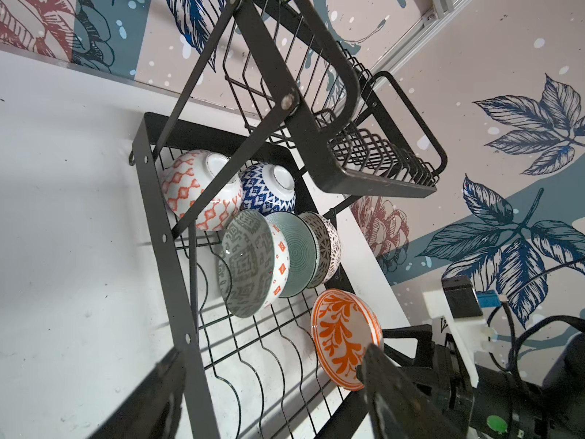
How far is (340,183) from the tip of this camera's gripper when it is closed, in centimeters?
8.9

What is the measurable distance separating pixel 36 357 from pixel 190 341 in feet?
0.397

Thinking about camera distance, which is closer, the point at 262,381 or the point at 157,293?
the point at 157,293

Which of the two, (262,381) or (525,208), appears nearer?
(262,381)

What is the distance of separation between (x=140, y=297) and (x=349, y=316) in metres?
0.262

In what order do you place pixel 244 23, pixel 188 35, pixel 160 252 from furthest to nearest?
1. pixel 188 35
2. pixel 160 252
3. pixel 244 23

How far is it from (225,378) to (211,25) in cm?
50.8

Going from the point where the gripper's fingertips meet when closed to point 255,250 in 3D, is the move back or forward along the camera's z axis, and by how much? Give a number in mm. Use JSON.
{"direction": "forward", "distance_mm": 188}

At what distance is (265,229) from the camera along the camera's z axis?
0.272 metres

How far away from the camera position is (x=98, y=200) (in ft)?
0.882

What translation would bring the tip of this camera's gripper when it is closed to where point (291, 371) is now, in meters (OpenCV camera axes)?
(0.004, 0.150, 0.252)

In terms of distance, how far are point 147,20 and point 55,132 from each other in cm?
21.8

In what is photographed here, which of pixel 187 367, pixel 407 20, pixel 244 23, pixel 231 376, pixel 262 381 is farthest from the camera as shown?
pixel 407 20

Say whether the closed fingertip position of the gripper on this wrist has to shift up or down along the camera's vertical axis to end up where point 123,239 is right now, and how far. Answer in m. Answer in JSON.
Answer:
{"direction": "up", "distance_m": 0.027}

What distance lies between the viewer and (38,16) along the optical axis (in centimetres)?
28.8

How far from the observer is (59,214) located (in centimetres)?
23.7

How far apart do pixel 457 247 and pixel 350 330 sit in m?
0.454

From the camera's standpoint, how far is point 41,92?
27.5 centimetres

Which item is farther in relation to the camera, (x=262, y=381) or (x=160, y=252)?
(x=262, y=381)

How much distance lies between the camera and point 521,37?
0.540 meters

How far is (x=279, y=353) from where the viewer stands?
34.9 cm

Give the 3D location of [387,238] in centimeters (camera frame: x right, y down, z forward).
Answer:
(27.6, 5.2, 75.3)

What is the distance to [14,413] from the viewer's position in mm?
167

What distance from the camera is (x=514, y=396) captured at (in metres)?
0.253

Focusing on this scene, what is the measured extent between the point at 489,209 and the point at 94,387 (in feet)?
2.470

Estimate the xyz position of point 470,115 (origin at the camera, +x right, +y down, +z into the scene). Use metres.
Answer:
(0.410, -0.227, 0.604)

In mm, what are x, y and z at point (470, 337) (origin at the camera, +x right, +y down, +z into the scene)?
(175, 109, 262)
